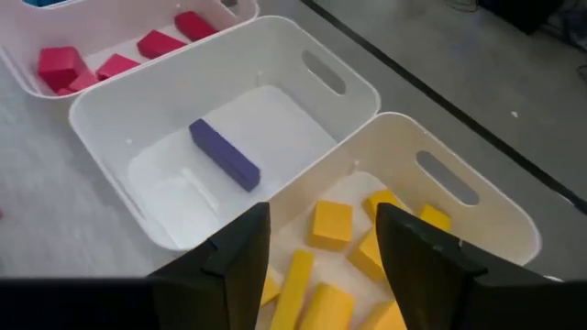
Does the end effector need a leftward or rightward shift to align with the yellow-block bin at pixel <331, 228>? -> right
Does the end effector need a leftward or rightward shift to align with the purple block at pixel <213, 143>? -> left
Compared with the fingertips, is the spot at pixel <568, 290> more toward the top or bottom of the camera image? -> bottom
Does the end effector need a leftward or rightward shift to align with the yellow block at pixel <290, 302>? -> left
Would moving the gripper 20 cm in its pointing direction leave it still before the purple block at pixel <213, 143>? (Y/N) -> N
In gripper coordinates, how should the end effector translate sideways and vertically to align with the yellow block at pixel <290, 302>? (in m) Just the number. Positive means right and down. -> -0.011, 0.101
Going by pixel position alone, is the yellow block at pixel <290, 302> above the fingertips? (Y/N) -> N
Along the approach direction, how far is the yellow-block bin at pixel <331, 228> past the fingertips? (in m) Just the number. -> 0.100
